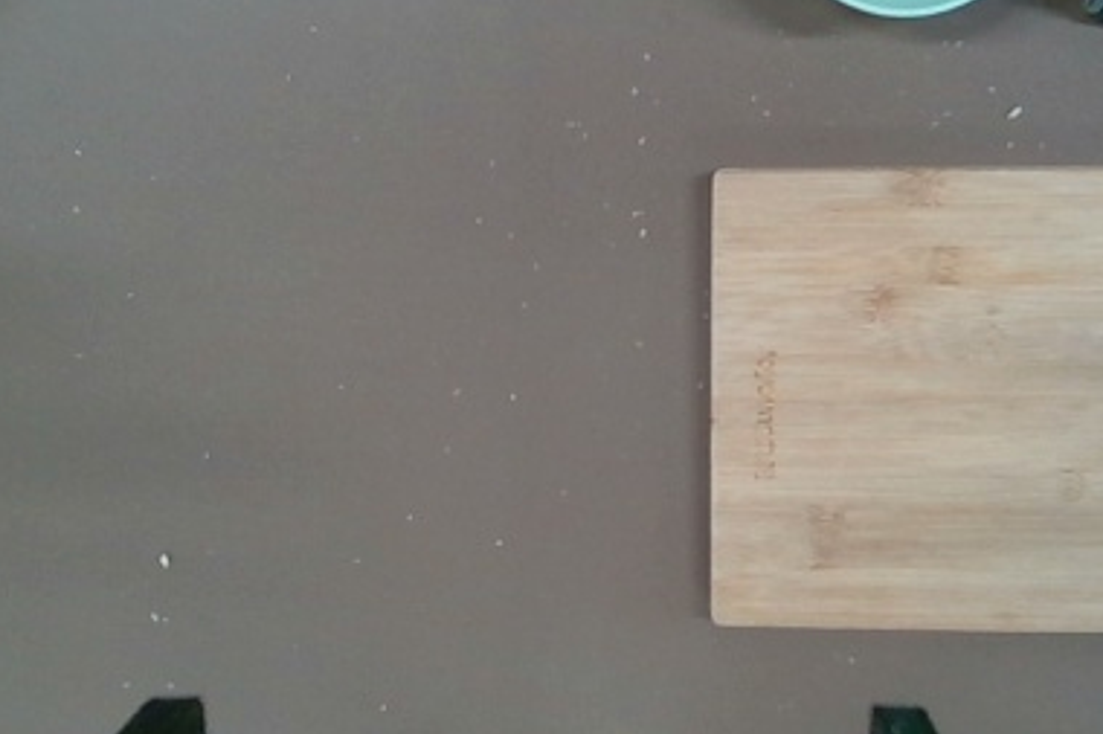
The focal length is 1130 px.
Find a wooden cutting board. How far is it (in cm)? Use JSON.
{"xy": [953, 355], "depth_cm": 54.2}
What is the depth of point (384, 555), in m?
0.61
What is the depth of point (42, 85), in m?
0.56
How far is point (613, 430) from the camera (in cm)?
58.0
